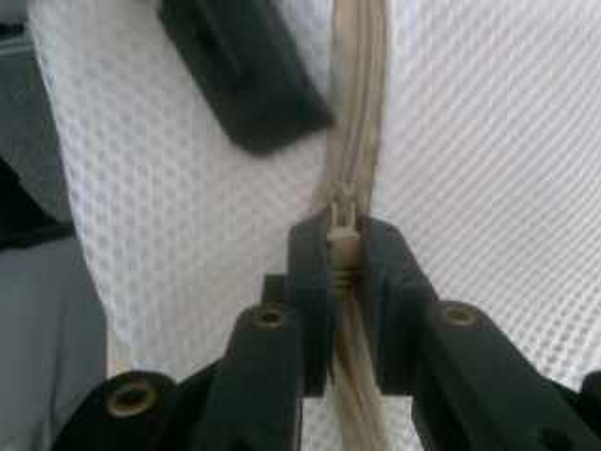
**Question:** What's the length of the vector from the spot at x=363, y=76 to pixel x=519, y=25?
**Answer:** 4.6 cm

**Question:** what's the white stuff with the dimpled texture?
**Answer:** white mesh fabric

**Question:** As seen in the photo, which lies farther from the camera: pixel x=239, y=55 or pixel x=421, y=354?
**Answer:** pixel x=239, y=55

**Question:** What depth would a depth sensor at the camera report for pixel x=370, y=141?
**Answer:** 10.0 cm

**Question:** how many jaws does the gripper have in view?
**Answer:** There are two gripper jaws in view.

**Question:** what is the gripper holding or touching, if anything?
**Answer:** the beige zipper's slider

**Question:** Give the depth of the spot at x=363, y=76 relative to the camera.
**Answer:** 9.8 cm

